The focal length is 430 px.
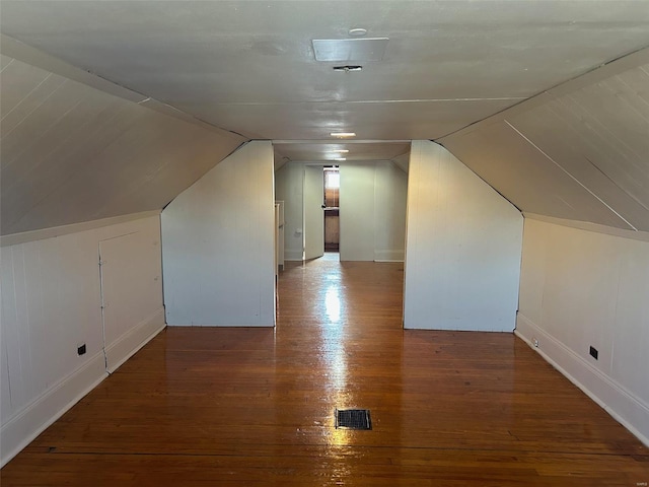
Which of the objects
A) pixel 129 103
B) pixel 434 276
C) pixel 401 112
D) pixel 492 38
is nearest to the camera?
pixel 492 38

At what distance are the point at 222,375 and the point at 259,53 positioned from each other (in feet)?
8.83

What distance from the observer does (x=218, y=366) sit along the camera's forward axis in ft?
12.2

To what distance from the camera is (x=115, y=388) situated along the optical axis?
331 cm

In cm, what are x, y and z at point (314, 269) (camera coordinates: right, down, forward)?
(-18, 48, 805)

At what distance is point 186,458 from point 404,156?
18.2 ft

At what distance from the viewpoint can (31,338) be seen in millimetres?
2674

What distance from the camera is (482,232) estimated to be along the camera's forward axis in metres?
4.58

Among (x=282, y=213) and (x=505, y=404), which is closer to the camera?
(x=505, y=404)

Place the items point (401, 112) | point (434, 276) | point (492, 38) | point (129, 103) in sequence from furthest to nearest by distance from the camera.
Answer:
point (434, 276)
point (401, 112)
point (129, 103)
point (492, 38)

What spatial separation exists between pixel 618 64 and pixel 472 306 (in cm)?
336

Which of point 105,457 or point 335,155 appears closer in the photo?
point 105,457

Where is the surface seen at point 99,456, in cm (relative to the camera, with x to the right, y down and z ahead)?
(-129, 122, 249)

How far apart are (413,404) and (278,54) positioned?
8.23 ft

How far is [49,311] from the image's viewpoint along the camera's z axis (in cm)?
283

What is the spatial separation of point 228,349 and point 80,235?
1.67 m

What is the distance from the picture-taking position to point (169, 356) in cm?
394

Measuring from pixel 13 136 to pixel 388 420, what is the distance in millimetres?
2615

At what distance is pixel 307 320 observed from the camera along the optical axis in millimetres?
5055

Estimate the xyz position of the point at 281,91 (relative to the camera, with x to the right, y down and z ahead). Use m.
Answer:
(-0.23, -0.81, 2.32)

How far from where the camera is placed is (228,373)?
3.60 metres

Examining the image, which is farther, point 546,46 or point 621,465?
point 621,465

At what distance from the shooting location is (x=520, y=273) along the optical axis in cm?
457
